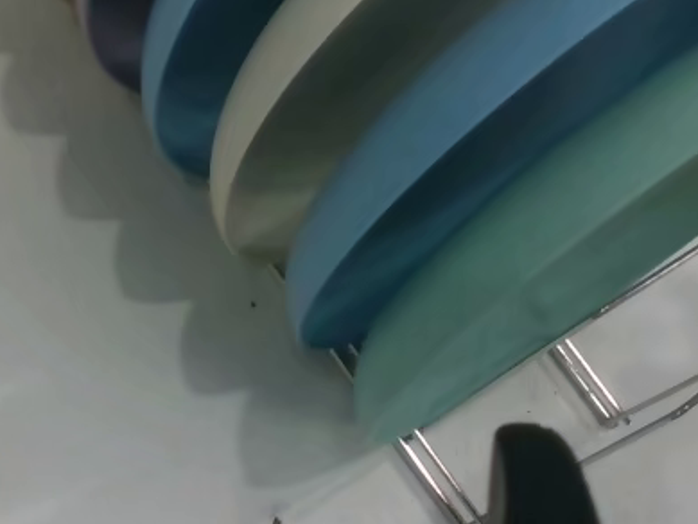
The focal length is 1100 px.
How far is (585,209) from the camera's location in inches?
9.92

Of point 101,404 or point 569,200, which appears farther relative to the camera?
point 101,404

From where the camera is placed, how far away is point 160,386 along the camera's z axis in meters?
0.377

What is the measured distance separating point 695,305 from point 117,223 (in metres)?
0.260

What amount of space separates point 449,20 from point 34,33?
0.158 m

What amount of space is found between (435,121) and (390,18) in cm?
9.7

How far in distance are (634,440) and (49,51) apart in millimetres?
277

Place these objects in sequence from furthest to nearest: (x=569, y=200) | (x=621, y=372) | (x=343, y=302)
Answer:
(x=621, y=372)
(x=343, y=302)
(x=569, y=200)

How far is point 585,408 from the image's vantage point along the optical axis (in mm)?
450

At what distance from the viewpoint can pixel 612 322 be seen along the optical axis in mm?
473

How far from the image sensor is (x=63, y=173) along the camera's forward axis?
0.394 m

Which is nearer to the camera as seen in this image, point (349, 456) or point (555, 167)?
point (555, 167)

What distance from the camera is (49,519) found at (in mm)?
345

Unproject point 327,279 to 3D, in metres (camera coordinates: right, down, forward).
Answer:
(-0.006, 0.005, 0.301)

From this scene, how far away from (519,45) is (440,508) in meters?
0.203

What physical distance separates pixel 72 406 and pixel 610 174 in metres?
0.199

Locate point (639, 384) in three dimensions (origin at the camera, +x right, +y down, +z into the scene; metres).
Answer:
(0.121, 0.051, 0.465)

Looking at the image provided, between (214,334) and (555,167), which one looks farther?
(214,334)

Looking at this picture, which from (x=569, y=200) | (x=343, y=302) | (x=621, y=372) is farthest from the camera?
(x=621, y=372)

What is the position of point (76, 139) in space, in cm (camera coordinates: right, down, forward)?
(-10.0, -4.5, 40.1)

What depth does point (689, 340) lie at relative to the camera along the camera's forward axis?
0.487m

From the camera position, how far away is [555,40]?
0.832 feet

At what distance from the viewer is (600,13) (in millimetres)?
253
